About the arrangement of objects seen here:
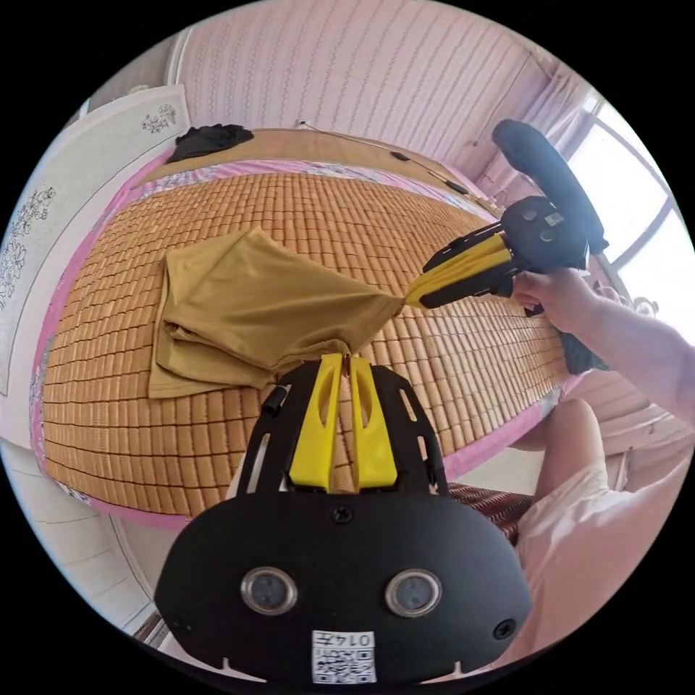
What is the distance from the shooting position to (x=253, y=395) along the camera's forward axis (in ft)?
0.874

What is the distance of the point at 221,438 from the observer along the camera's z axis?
0.233 meters

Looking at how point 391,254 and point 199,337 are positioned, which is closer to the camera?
point 199,337

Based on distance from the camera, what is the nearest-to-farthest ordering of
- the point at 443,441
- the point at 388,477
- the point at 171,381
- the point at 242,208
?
the point at 388,477
the point at 171,381
the point at 443,441
the point at 242,208

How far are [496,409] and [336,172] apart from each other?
3.143ft

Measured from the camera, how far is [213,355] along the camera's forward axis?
255 millimetres

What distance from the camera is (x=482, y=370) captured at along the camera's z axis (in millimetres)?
391

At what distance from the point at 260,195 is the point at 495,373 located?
30.88 inches

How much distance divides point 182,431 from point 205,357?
0.114m

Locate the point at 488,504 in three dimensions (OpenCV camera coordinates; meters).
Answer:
(0.426, 0.466, 0.441)

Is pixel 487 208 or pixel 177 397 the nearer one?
pixel 177 397

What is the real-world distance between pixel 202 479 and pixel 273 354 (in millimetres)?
207

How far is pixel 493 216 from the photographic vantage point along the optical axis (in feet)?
3.133

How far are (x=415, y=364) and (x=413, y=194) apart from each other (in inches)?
31.26

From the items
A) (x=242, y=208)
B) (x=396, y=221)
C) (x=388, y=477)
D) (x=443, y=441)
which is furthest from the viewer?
(x=396, y=221)

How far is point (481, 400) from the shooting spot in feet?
1.181

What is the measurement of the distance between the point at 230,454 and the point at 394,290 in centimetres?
41.2

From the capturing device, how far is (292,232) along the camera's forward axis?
409 mm

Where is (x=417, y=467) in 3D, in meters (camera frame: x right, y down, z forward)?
(0.023, 0.040, 0.063)

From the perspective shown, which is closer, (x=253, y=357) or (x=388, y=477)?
(x=388, y=477)

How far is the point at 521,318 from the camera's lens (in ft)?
1.742

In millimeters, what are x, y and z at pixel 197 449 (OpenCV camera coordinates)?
(-213, 131, 217)

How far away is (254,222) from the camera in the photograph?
0.399 metres
